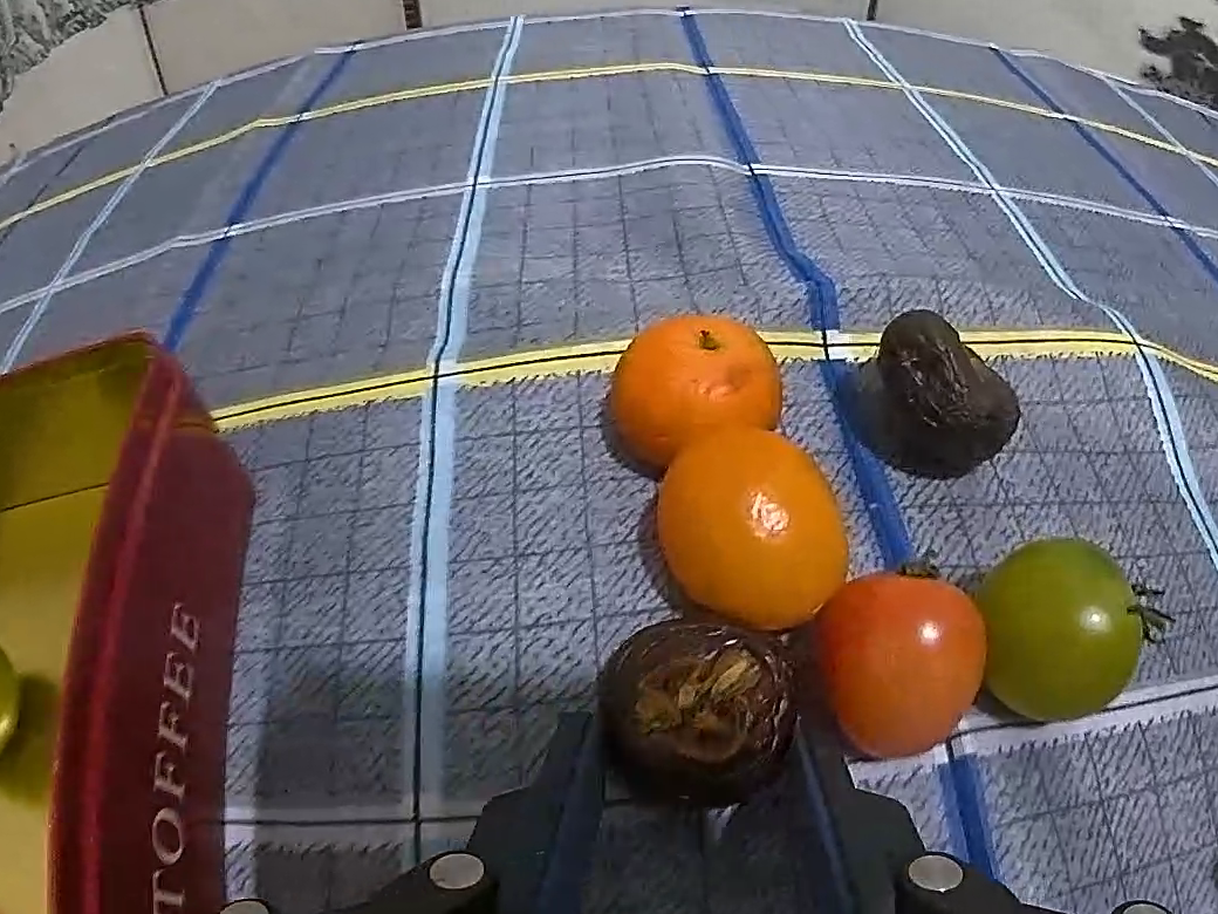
Query: Which way, left or right, should the green tomato seen at (1069, 629) be dragged across the image to reach the dark wrinkled fruit seen at (691, 697)?
1: left
2: right
Result: 1
Query: State whether the red tomato seen at (900, 645) lies to the right or left of the dark wrinkled fruit seen at (691, 697) as seen in the image.
1: right
2: left
Result: 1
Query: Suppose the fingers open to 1 cm. Is the dark wrinkled fruit seen at (691, 697) too wide to slip between them?
1: Yes
2: No
Result: 1
